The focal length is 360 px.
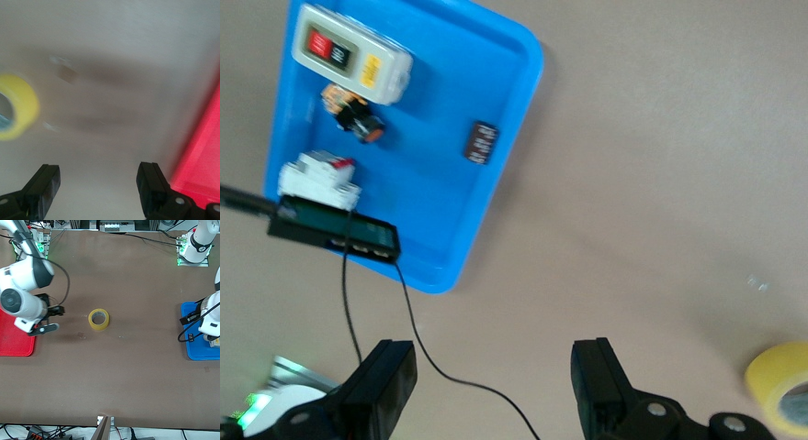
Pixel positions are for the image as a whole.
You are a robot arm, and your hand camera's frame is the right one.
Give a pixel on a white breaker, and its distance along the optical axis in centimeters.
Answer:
[319,178], 41.6 centimeters

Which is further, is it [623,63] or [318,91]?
[318,91]

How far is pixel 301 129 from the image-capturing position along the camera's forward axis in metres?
0.422

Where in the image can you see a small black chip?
(482,141)

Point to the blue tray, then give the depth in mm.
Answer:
(446, 202), 444 mm

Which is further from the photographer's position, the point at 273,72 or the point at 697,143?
the point at 273,72

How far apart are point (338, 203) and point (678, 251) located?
41.4 centimetres

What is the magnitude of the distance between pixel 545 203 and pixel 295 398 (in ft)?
1.766

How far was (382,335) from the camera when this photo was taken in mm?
539

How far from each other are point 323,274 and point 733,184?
1.792 ft

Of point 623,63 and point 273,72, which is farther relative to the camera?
point 273,72

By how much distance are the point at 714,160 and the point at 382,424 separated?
398 millimetres

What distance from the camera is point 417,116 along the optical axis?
41.1cm

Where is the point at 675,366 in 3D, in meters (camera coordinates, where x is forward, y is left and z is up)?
(0.490, -0.219, -0.197)

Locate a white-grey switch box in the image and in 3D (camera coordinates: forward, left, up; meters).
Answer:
(351,54), at (0.344, 0.161, 0.166)

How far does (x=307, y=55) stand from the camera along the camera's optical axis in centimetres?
35.0

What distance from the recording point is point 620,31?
353 mm

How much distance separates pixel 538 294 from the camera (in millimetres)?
476

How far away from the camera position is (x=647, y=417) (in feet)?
0.309

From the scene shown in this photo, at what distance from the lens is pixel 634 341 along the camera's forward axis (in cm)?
48.4

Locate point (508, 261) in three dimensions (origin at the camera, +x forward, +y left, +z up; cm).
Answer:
(46.4, 1.2, -4.8)
